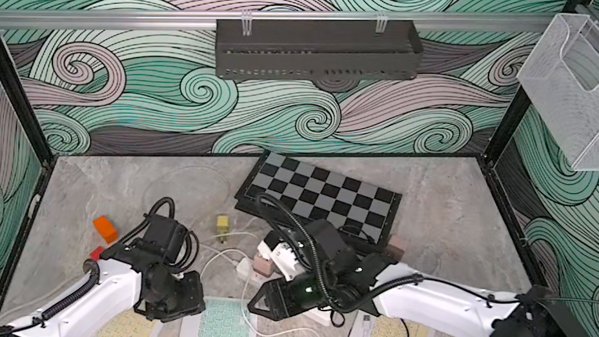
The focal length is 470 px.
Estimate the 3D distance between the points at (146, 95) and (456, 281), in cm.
83.1
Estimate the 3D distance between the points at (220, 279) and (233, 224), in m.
0.147
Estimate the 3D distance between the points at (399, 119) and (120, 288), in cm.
89.0
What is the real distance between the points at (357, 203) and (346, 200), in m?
0.025
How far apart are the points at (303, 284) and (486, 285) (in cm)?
48.6
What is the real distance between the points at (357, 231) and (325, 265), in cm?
36.1
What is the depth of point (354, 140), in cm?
125.5
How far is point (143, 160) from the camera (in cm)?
123.4
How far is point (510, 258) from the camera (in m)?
1.047
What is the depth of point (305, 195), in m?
1.105
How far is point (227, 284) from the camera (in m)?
1.001
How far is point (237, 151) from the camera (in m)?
1.267
